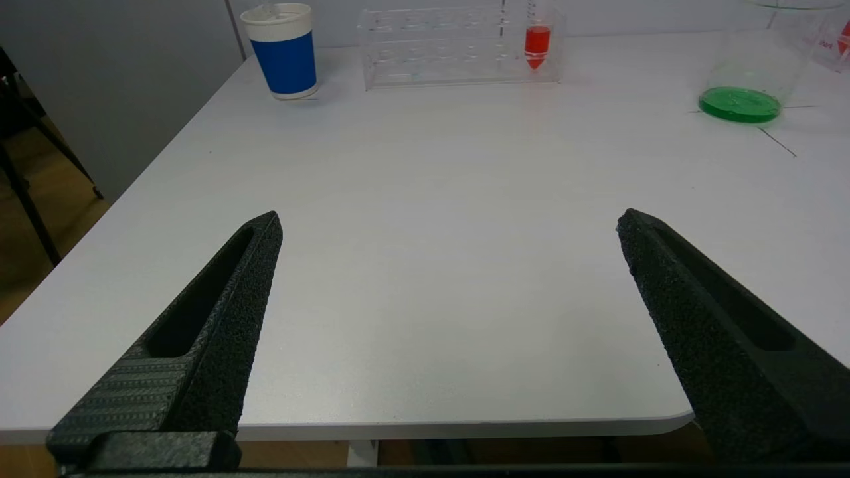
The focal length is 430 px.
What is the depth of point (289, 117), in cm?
48.8
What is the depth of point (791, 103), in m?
0.452
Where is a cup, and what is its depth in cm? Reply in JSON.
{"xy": [279, 24], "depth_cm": 46.3}
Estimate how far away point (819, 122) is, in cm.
41.9
